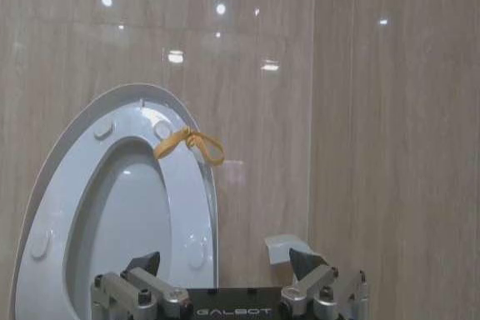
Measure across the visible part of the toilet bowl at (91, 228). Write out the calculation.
True size ≈ 37.5 cm
Opposite edges: (22, 228), (216, 228)
Size in the image = 216 - 22 = 194 px
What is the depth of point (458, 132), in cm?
26.6
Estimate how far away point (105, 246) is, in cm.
56.6
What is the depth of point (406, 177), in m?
0.340
